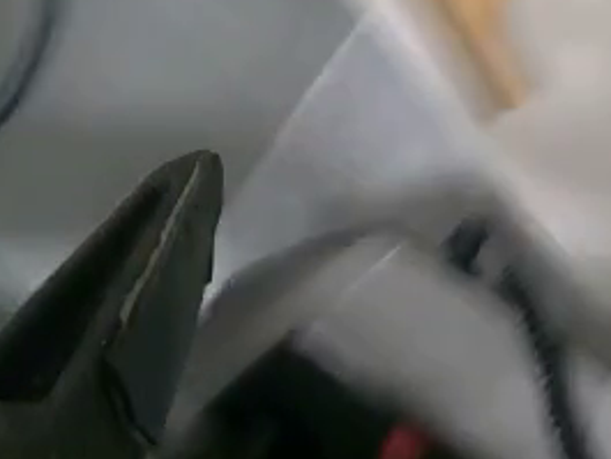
Query: What's the as-the-crow-flies distance from the spot at pixel 485,335 to the spot at pixel 335,146? (in m) Digits only.
Result: 0.32
Query: What's the distance to the spot at pixel 499,388 from the camera position? (in m) Digits only.
Result: 0.71
Query: What depth does the camera see the spot at pixel 287,372 at? (in m) Digits only.
Result: 0.78
Query: Quick sanity check: the spot at pixel 335,146 more than 0.4 metres out from the camera?
Result: Yes
Query: Find how much deeper the spot at pixel 289,139 is than the spot at pixel 425,282 in this image. (in m) Digits only.
Result: 0.15
